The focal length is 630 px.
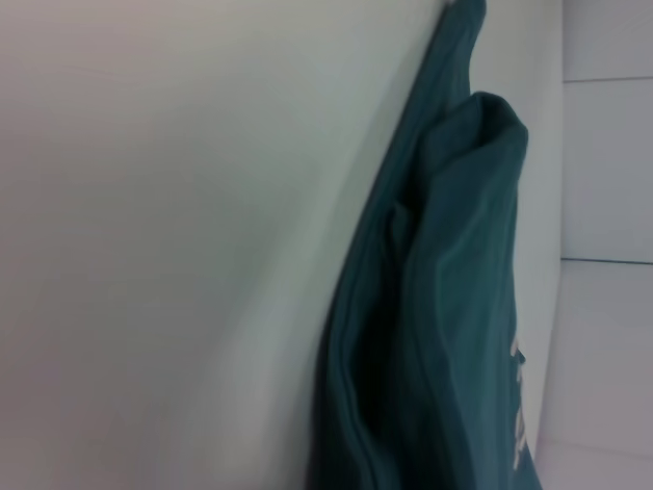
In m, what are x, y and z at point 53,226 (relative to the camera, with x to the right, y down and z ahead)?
(-0.040, -0.003, 0.093)

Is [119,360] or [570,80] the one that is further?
[570,80]

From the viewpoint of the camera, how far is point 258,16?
0.143 meters

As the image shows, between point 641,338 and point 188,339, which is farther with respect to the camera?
point 641,338

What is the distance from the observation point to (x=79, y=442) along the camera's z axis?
0.101m

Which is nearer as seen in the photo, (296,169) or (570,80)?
(296,169)

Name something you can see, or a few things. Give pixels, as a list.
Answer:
- shirt (442,309)

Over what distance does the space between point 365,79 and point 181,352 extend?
0.120 meters

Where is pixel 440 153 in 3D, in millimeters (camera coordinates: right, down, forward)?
(44, -36, 247)

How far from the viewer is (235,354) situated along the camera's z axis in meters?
0.143

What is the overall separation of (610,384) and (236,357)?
39.14 inches

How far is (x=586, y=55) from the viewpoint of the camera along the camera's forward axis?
0.908 metres

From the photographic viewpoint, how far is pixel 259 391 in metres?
0.154

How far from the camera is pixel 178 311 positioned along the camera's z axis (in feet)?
0.401

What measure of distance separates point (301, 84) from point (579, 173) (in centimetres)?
98.2

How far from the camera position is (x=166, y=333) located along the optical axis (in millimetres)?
120

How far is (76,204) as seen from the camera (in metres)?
0.097

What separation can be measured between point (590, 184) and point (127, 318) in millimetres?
1066
